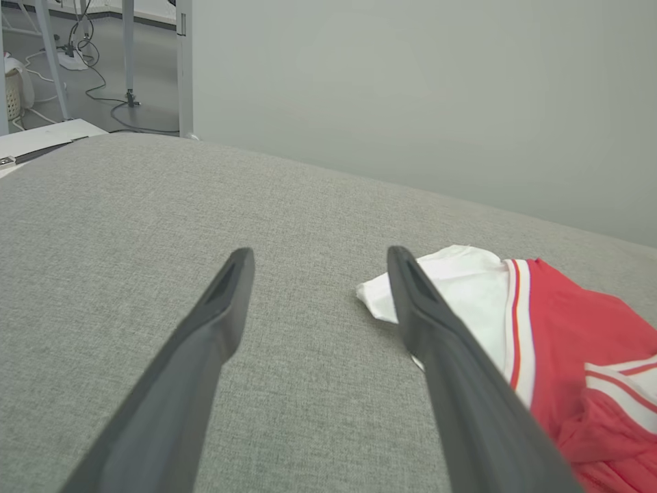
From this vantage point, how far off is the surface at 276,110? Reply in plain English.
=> In this image, the depth of the surface at 276,110 is roughly 568 mm.
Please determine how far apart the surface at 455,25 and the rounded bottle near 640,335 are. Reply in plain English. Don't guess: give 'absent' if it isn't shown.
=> absent
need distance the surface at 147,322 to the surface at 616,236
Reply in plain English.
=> The distance separating the surface at 147,322 and the surface at 616,236 is roughly 767 mm.
